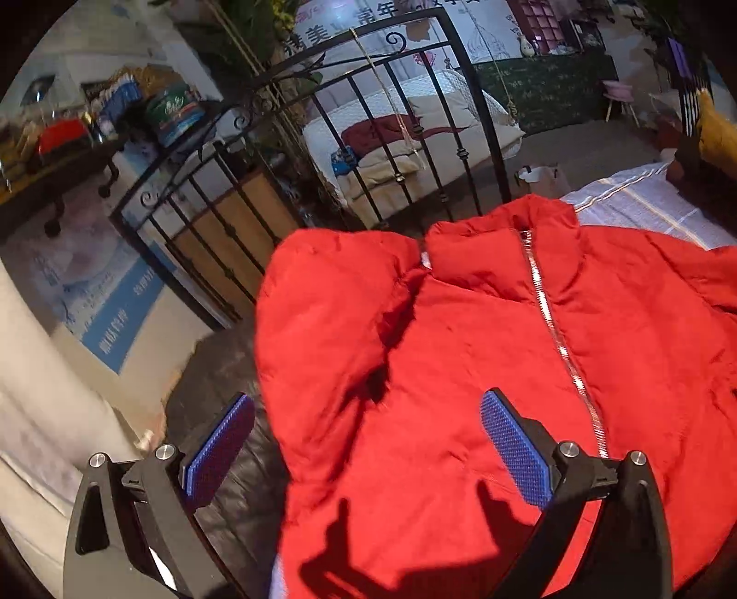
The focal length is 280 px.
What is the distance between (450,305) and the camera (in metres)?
0.34

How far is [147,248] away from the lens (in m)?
0.83

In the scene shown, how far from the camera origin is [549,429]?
183 mm

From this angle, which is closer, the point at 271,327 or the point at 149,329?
the point at 271,327

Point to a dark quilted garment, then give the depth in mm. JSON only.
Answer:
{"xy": [217, 377], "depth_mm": 360}

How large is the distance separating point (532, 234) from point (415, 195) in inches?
40.62

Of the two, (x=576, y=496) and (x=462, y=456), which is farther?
(x=462, y=456)

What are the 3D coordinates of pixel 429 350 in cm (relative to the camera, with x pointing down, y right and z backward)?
(4.4, 6.6, -29.5)

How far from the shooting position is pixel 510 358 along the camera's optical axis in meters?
0.25

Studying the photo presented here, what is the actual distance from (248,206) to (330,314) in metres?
0.73

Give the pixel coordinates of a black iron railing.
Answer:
(336, 137)

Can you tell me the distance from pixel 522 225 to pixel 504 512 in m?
0.38

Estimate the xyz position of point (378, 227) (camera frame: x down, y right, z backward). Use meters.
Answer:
(-0.397, 0.052, -1.328)

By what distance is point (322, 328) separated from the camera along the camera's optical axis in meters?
0.26

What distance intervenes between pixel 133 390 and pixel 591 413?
102.1 centimetres

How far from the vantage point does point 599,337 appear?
0.721 feet

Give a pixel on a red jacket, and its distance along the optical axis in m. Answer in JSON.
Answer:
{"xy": [460, 368], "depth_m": 0.268}

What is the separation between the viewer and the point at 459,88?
1308 mm

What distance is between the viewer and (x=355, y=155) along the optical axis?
4.695ft

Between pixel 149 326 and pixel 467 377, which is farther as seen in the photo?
pixel 149 326
